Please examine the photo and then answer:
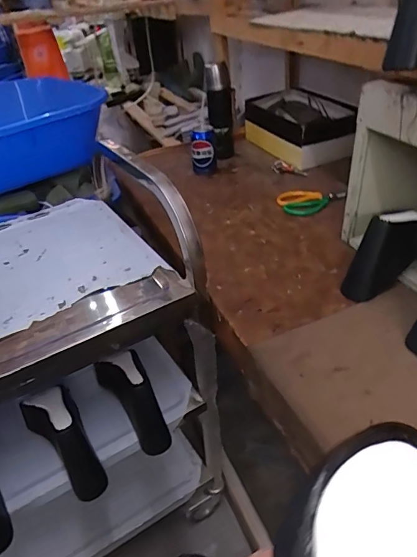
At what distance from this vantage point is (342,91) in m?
1.270

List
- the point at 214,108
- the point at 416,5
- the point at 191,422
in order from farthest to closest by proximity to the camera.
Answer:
the point at 214,108 → the point at 191,422 → the point at 416,5

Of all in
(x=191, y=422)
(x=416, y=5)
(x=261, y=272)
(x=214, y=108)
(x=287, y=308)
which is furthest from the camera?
(x=214, y=108)

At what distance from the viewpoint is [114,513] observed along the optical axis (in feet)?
3.100

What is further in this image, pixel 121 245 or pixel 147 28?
pixel 147 28

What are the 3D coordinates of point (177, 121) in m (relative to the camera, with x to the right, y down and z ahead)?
(-0.105, -0.538, 1.453)

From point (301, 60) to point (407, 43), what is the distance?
0.719m

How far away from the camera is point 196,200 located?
3.209 feet

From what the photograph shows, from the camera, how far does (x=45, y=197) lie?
106.2cm

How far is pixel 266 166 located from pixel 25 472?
86.4 centimetres

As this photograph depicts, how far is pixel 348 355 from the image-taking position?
580mm

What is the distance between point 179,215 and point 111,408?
0.404 metres

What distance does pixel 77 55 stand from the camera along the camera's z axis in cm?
205.2

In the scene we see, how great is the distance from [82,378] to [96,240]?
265 millimetres

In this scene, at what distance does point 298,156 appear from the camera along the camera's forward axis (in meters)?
1.054

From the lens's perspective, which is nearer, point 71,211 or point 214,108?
point 71,211

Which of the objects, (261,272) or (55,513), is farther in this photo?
(55,513)

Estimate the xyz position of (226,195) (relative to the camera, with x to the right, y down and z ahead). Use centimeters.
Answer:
(4.3, -19.5, 100.5)

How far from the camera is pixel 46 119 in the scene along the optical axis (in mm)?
920

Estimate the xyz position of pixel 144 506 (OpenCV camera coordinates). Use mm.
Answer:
(-143, 511, 952)

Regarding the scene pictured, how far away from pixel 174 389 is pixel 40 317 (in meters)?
0.322

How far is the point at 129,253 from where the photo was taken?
760 millimetres

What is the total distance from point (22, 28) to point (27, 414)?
3.990 ft
